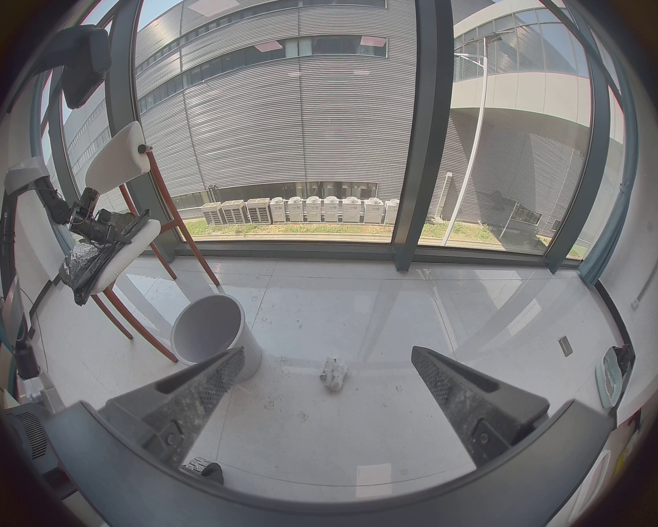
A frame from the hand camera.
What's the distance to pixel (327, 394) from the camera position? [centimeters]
49.0
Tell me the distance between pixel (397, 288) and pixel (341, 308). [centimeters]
29.5
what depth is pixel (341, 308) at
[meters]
0.742
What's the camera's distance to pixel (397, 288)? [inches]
32.4
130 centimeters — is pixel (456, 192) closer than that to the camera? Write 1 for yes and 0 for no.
1
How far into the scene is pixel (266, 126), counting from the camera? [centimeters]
63.4
